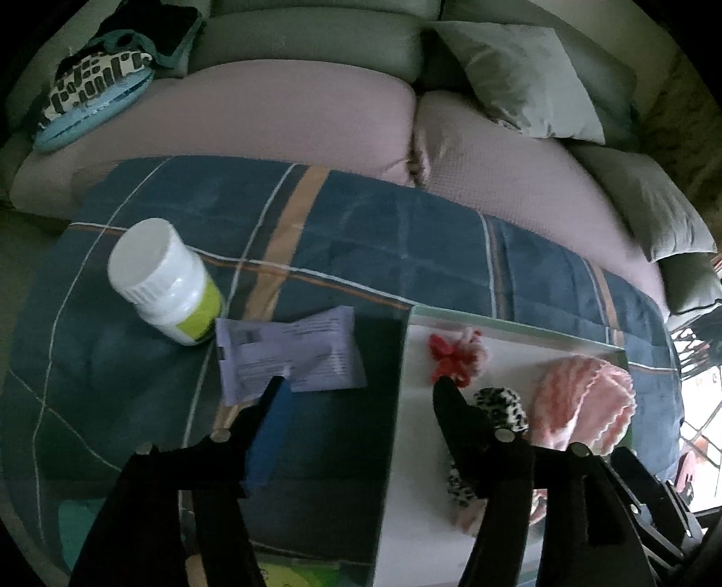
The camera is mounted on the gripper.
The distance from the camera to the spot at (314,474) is 0.166m.
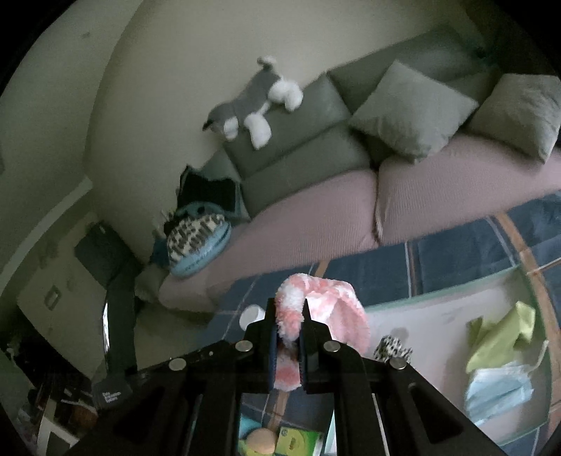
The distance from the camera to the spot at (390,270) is 0.369m.
